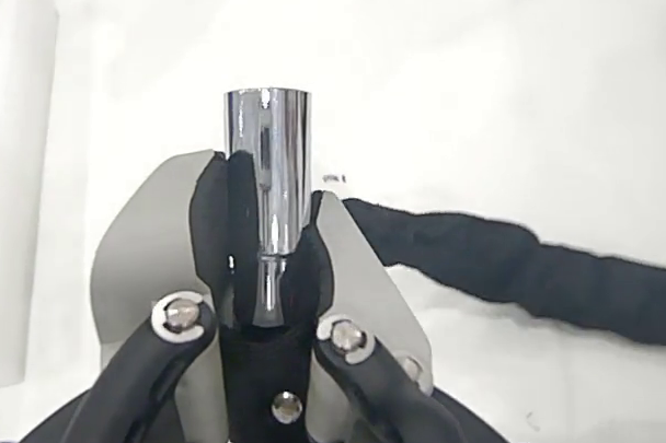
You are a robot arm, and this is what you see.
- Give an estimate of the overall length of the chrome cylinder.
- 5.0 centimetres
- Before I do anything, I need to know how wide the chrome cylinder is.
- 1.7 centimetres
